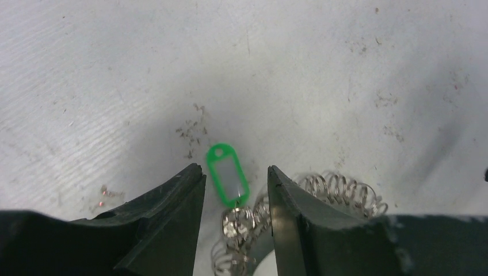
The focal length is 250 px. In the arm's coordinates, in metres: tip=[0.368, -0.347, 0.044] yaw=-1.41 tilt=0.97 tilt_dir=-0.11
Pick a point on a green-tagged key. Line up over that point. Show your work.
Green-tagged key: at (222, 160)
Going straight down, the gripper lands at: (219, 165)
Offset right in the picture ≈ 0.002 m
Offset up in the picture ≈ 0.004 m
Picture right, in the arm's axes = (cos(yaw), sin(yaw)) = (cos(-1.41), sin(-1.41)) = (0.160, -0.987)
Picture up, in the arm's axes = (-sin(yaw), cos(yaw)) = (0.987, 0.160)
Move = offset right · picture right + offset up · picture up = 0.002 · (0.160, -0.987) + 0.004 · (0.987, 0.160) = (0.004, -0.001) m
Target = tip + move = (0.368, -0.347) + (0.004, -0.001) = (0.372, -0.348) m
Distance to move = √(0.004² + (-0.001)²) = 0.004 m
Lined up before moving (within 0.02 m)? 0.004 < 0.02, so yes
